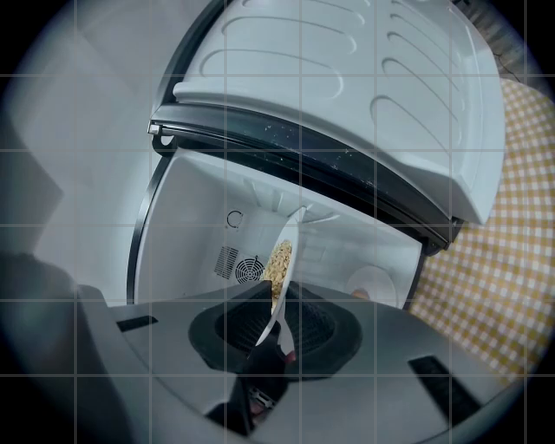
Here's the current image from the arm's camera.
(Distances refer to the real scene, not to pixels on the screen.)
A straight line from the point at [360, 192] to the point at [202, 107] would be 0.165 m long.
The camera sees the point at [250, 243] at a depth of 0.341 m.
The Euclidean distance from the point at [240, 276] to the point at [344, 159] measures 0.347 m.
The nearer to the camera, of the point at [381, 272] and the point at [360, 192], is the point at [360, 192].
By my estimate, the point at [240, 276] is 0.329 m from the camera.
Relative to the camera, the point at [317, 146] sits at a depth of 0.095 m.
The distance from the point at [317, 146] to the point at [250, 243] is 0.296 m.
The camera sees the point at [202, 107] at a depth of 0.088 m.
